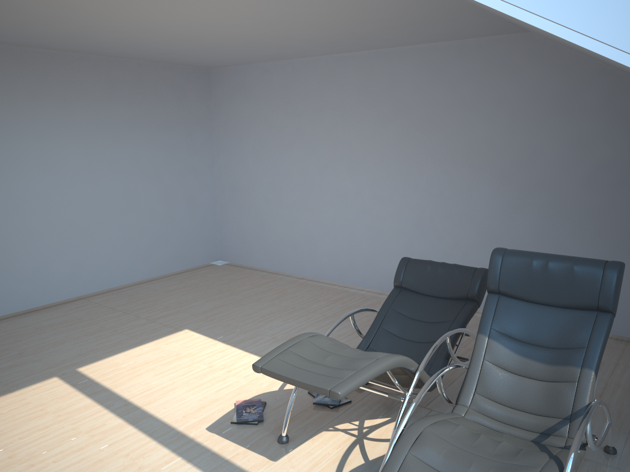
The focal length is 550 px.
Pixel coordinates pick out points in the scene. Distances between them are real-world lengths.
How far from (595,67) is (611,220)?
4.66 feet

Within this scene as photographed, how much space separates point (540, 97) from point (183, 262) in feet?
17.1

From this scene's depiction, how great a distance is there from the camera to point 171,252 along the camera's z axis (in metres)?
7.79

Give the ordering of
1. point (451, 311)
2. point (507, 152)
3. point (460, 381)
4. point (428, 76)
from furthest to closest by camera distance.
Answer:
point (428, 76)
point (507, 152)
point (460, 381)
point (451, 311)

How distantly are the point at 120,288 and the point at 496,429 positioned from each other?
5493mm

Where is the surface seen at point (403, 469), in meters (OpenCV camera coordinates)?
(0.40, 1.06, 2.47)

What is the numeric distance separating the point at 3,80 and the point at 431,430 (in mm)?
5601

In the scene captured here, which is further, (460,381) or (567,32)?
(460,381)

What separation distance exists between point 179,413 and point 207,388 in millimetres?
417

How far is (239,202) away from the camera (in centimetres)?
809

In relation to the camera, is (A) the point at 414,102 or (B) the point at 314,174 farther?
(B) the point at 314,174

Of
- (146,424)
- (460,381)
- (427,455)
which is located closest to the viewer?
(427,455)

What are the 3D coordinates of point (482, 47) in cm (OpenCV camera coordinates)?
(172, -195, 561)

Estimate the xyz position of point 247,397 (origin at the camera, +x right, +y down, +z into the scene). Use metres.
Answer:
(-0.52, 1.24, 4.18)

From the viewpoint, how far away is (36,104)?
6.08 m

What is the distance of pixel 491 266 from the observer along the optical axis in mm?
3427

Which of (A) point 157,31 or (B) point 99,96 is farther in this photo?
(B) point 99,96

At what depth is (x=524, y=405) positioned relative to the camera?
10.0ft

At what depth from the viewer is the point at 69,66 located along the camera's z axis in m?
6.33

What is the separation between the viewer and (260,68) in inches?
293

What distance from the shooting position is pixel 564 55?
5.16 meters

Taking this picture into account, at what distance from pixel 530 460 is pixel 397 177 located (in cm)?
434

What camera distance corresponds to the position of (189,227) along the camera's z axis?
7992mm
